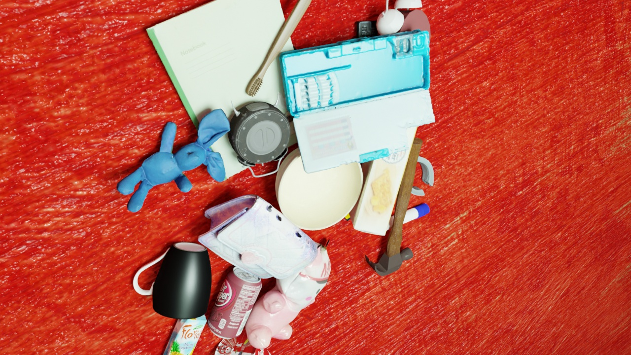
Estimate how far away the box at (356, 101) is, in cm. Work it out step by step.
Edge pixels: (288, 110), (429, 83)
Actual size across the view ~ 22.0 cm
Apparent size = sqrt((429 - 288)**2 + (110 - 83)**2) = 144 px
Focal length ~ 450 px
Depth = focal length * actual size / apparent size = 450 * 22.0 / 144 = 68.8 cm
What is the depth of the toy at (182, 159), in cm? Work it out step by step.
Edge pixels: (221, 110), (129, 210)
Actual size across the view ~ 19.2 cm
Apparent size = sqrt((221 - 129)**2 + (210 - 110)**2) = 136 px
Depth = focal length * actual size / apparent size = 450 * 19.2 / 136 = 63.5 cm
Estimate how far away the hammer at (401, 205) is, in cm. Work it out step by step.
Edge pixels: (421, 141), (370, 265)
Actual size across the view ~ 26.2 cm
Apparent size = sqrt((421 - 370)**2 + (265 - 141)**2) = 134 px
Depth = focal length * actual size / apparent size = 450 * 26.2 / 134 = 88.0 cm
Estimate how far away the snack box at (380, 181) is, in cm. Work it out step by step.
Edge pixels: (410, 128), (379, 235)
Actual size across the view ~ 19.5 cm
Apparent size = sqrt((410 - 379)**2 + (235 - 128)**2) = 111 px
Depth = focal length * actual size / apparent size = 450 * 19.5 / 111 = 79.1 cm
